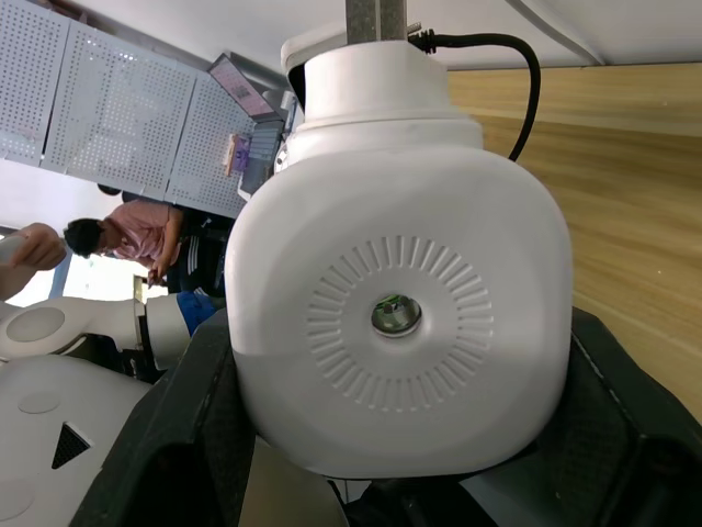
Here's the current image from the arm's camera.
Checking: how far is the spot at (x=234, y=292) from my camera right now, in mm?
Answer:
68
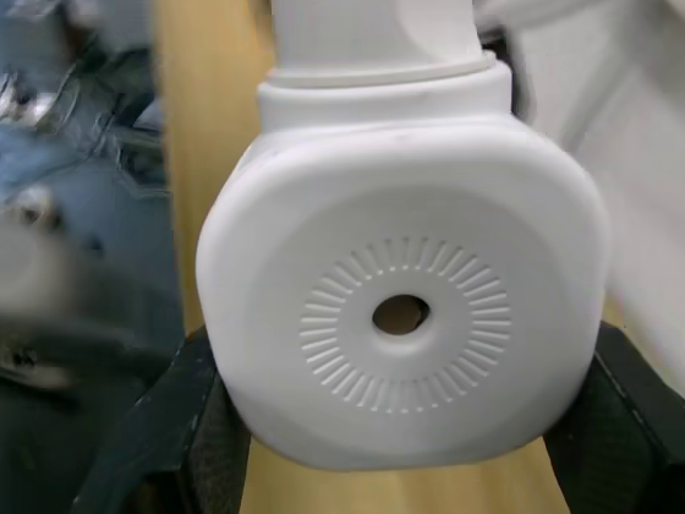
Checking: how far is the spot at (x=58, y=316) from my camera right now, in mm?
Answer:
362
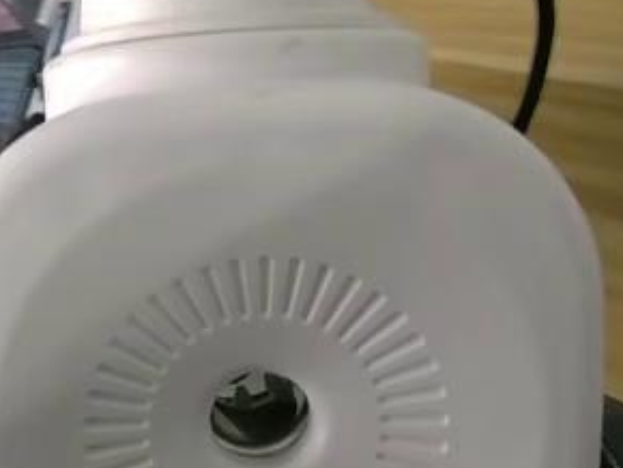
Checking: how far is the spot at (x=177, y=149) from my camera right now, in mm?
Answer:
64
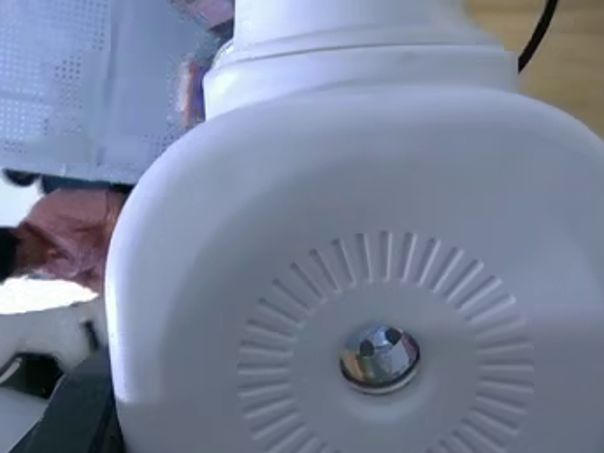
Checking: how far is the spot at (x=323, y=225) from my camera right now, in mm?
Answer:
67
